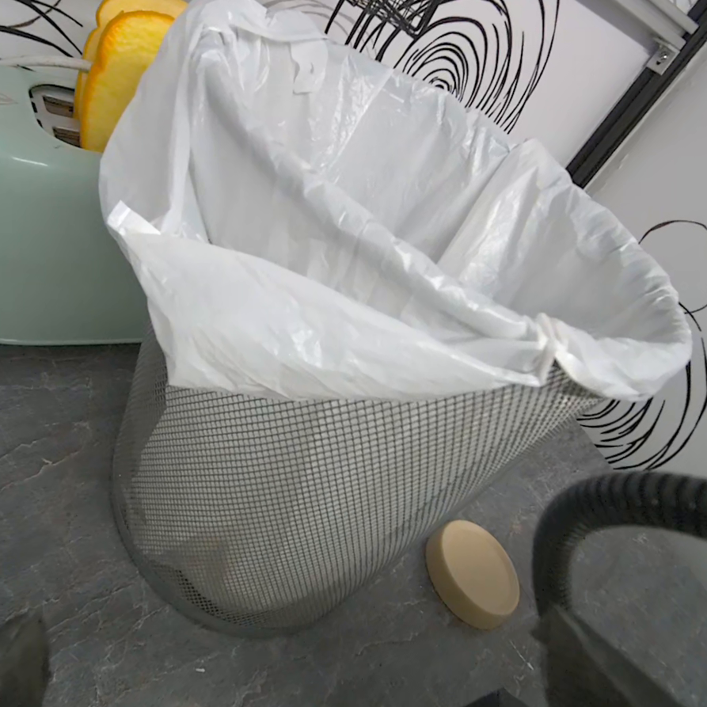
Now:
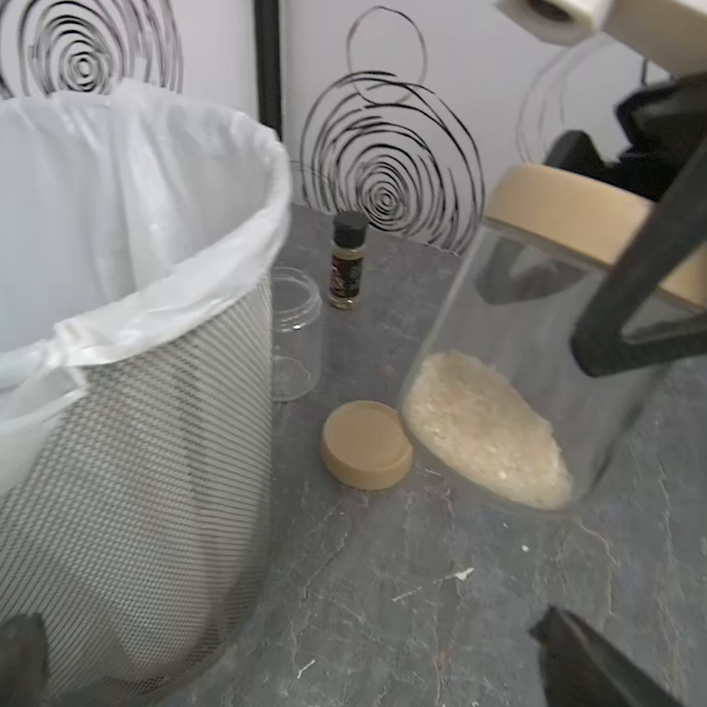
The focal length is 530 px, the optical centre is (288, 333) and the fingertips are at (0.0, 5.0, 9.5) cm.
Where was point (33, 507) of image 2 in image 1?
[344, 420]
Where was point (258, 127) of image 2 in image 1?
[654, 264]
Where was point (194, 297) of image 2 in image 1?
[636, 376]
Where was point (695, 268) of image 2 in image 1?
out of view
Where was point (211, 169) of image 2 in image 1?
[570, 261]
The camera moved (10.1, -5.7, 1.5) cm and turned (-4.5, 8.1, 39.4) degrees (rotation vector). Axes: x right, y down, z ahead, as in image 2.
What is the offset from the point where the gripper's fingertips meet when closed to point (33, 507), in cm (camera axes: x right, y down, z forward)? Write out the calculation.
Same point in image 1: (344, 420)
Lens distortion: small
Without the rotation = (344, 420) rotated by (4.5, -8.1, -39.4) degrees = (302, 350)
Disparity in x = 302 - 33 = 269 px
Pixels from centre = 302 - 288 = 14 px
Depth = (focal length * move right - pixels from centre * move ahead) / disparity = (530 * 10.1 - 14 * 1.5) / 269 = (5353 - 21) / 269 = 5332 / 269 = 19.8 cm
Right of the camera: about -9.5 cm
Down from the camera: about 6.1 cm
Offset = (right, down, depth) - fingertips = (-9.5, 6.1, 19.8) - (0.0, 5.0, 9.5) = (-9.5, 1.1, 10.3) cm
Between the fingers? no
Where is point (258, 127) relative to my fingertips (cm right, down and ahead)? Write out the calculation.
Same point in image 1: (654, 264)
Lens distortion: small
Without the rotation = (654, 264) rotated by (4.5, -8.1, -39.4) degrees = (435, 46)
Disparity in x = 435 - 258 = 177 px
Pixels from centre = 435 - 288 = 147 px
Depth = (focal length * move right - pixels from centre * move ahead) / disparity = (530 * 10.1 - 147 * 1.5) / 177 = (5353 - 220.5) / 177 = 5132.5 / 177 = 29.0 cm
Right of the camera: about -1.6 cm
Down from the camera: about -10.6 cm
Offset = (right, down, depth) - fingertips = (-1.6, -10.6, 29.0) - (0.0, 5.0, 9.5) = (-1.6, -15.6, 19.5) cm
Between the fingers? no
